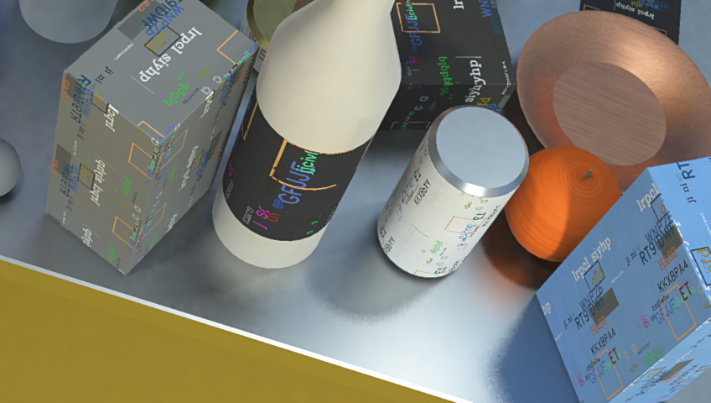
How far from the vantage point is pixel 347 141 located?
746mm

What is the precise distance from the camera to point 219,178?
90.2 centimetres

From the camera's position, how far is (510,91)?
0.940m

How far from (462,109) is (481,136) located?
0.84 inches

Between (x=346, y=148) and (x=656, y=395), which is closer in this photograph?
(x=346, y=148)

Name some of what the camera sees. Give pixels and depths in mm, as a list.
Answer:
- box [145,125]: 715 mm

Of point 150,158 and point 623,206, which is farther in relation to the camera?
point 623,206

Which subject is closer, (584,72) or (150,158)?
(150,158)

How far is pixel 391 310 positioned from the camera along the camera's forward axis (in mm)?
888

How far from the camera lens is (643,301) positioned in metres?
0.801

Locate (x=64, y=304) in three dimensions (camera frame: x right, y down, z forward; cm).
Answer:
(-39.6, 14.0, 181.6)

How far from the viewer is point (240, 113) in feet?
3.055

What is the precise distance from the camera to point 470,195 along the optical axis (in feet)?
2.643

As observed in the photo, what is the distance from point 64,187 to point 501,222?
12.25 inches

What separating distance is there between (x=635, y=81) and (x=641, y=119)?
0.036 m

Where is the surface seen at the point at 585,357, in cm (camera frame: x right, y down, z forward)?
(15.1, 10.2, 87.4)

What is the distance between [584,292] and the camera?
862 mm

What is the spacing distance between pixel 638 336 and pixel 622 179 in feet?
0.628
